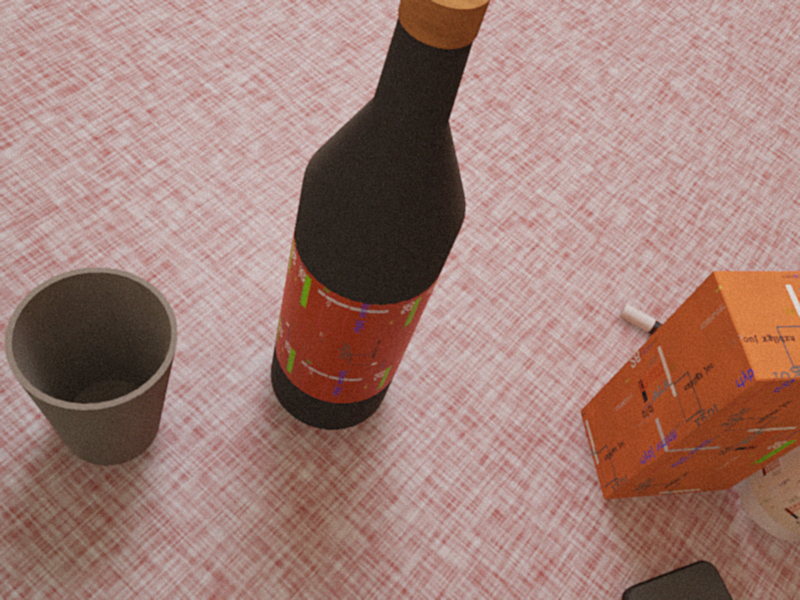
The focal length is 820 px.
distance camera the spot at pixel (748,489)
I need it in cm.
53.4 centimeters
distance camera the cup at pixel (95,359)
I need it in cm.
47.0 centimeters
distance camera the spot at pixel (89,435)
I need it in cm.
41.2 centimeters
